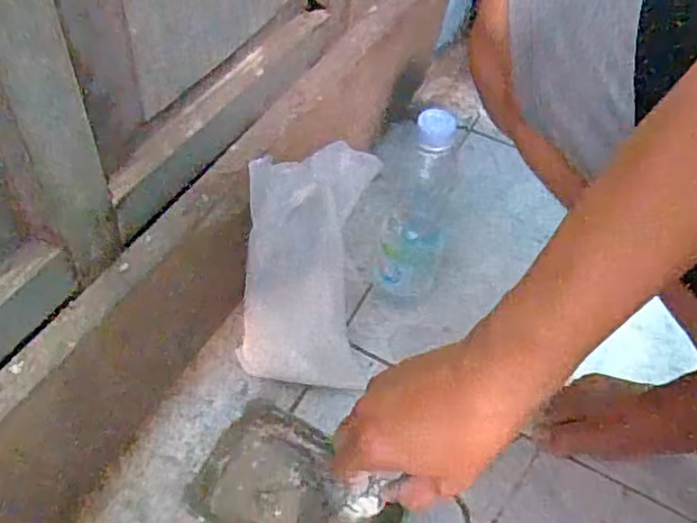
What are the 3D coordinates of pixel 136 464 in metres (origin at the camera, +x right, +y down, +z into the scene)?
(-0.191, 0.182, 0.551)

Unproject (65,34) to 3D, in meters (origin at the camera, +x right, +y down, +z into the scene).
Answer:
(-0.142, -0.114, 0.305)

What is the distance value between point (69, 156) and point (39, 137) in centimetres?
2.6

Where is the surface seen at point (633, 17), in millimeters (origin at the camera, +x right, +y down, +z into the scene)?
(201, -173, 457)

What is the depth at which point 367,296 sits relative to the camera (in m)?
0.688

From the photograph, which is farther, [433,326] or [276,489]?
[433,326]

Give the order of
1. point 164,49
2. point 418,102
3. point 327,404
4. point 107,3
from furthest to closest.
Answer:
point 418,102 > point 327,404 > point 164,49 > point 107,3

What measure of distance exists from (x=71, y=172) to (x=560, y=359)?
0.290 meters

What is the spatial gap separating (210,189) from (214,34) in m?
0.112

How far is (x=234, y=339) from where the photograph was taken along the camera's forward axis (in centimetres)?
62.6

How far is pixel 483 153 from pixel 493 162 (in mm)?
21

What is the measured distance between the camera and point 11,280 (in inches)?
13.17

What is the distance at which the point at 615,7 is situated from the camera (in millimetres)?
458

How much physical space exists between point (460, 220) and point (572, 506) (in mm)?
346

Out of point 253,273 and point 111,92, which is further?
point 253,273

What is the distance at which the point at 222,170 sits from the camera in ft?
1.541

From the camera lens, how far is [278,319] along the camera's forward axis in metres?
0.555

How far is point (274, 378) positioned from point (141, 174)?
10.17 inches

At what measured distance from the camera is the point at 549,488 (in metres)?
0.580

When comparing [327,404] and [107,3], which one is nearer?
[107,3]

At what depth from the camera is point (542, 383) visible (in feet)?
1.122

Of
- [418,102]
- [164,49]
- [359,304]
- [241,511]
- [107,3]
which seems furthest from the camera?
[418,102]

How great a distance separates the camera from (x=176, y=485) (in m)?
0.535
